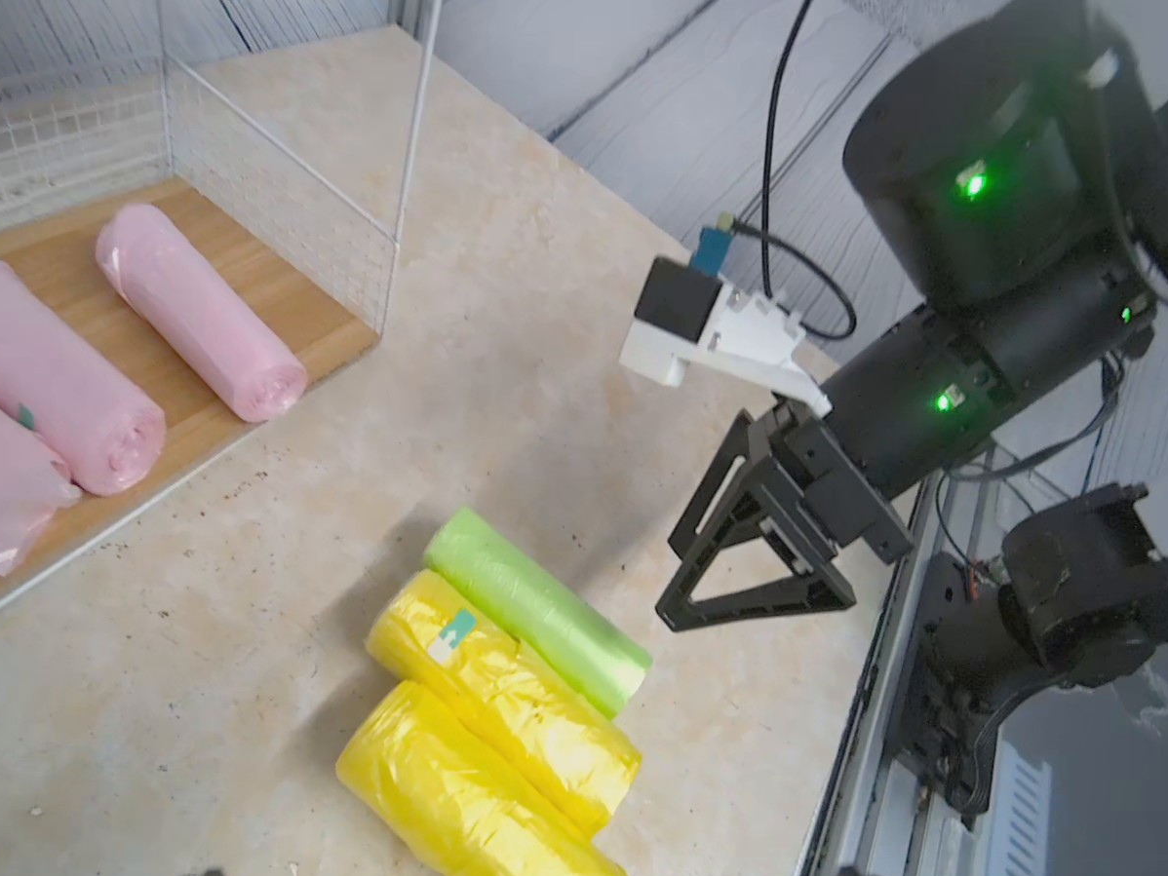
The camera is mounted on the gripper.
If I tell you to grab whichever is farther left in the image, which do you take, the green roll @ <483, 566> or the pale pink roll @ <15, 351>?
Answer: The pale pink roll.
If the photo were rotated 90 degrees clockwise, would the green roll @ <483, 566> appear above or below the pale pink roll @ <15, 351>?
Answer: Below.
Trimming the image upward from its lower edge, which of the pale pink roll @ <15, 351> or the green roll @ <483, 566> is the last to be trimmed off?
Answer: The pale pink roll.
